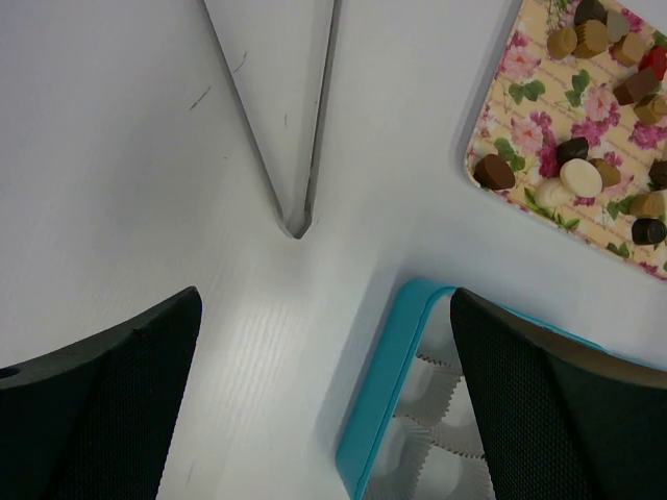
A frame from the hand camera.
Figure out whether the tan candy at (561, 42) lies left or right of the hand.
Pretty sure it's right.

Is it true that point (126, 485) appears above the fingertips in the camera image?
No.

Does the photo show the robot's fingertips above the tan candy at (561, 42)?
No.

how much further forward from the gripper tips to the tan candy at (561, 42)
Roughly 288 millimetres.

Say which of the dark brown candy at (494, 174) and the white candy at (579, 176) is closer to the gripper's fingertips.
Closest is the dark brown candy.

